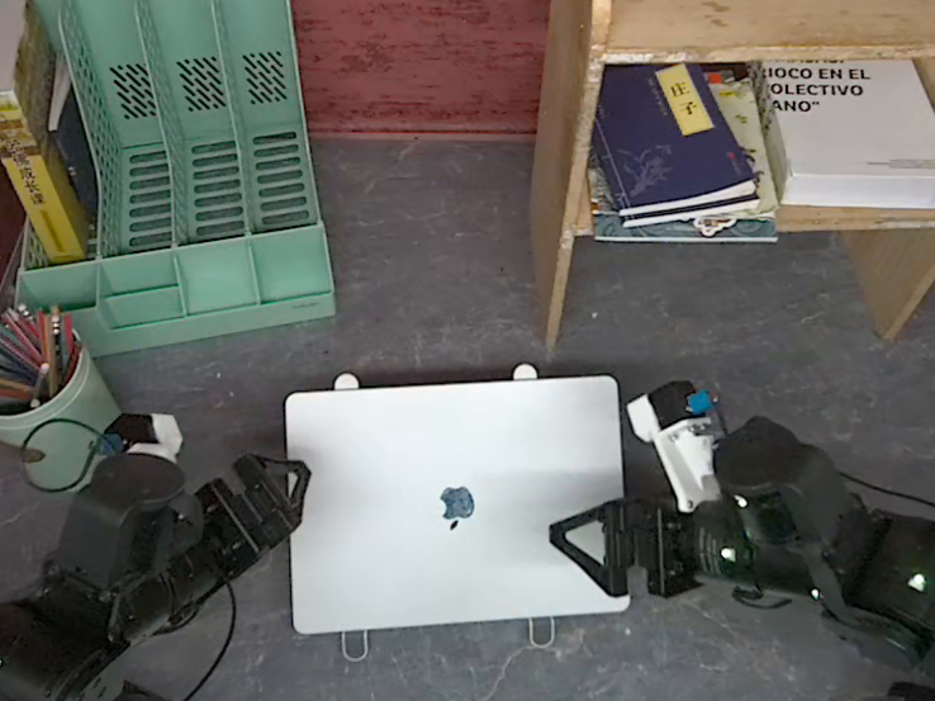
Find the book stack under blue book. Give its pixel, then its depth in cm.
(760, 225), 86.3 cm
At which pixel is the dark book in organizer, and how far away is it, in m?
(70, 132), 1.015 m
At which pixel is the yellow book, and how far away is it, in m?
(0, 69), 0.913 m
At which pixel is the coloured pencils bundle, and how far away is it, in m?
(17, 358), 0.865 m
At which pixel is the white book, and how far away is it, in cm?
(848, 132), 89.4 cm
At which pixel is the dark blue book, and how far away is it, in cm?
(668, 151), 88.8 cm
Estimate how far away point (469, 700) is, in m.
0.81
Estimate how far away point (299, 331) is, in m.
1.05
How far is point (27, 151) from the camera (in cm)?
94.8
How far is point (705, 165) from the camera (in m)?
0.88
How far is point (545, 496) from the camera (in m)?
0.84
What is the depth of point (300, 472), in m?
0.73
